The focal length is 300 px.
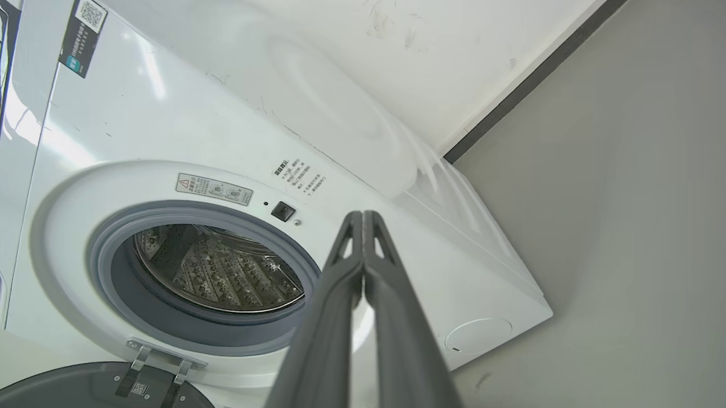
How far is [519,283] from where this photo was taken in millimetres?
479

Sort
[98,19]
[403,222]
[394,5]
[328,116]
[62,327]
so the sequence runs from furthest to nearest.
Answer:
[394,5] > [62,327] > [328,116] > [403,222] > [98,19]

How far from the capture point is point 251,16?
1.626 ft

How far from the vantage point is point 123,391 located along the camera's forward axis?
0.46 m

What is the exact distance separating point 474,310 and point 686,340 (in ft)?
0.87

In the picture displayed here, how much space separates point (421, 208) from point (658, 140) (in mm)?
489

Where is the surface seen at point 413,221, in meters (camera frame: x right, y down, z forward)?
(0.060, 0.021, 0.357)

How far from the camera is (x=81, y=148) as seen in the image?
286 mm

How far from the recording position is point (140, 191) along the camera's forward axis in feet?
1.10

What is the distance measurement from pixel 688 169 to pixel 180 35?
0.73 meters

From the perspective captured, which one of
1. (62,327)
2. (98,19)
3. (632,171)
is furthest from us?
(632,171)

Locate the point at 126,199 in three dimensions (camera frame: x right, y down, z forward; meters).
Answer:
(-0.278, -0.005, 0.340)

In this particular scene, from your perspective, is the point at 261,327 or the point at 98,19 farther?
the point at 261,327

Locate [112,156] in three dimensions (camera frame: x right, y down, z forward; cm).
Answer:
(-25.4, -4.8, 29.2)

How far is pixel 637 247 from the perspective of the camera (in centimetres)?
46.8

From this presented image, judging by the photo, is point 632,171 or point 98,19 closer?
point 98,19

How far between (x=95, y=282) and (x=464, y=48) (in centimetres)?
94.1

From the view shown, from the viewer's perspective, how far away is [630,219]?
1.633 ft

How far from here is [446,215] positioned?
1.490ft

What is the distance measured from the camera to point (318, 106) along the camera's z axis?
0.40 m

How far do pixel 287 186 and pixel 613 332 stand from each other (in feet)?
1.70

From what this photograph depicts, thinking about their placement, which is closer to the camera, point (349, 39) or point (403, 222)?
point (403, 222)

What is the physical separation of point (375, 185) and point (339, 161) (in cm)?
5.1
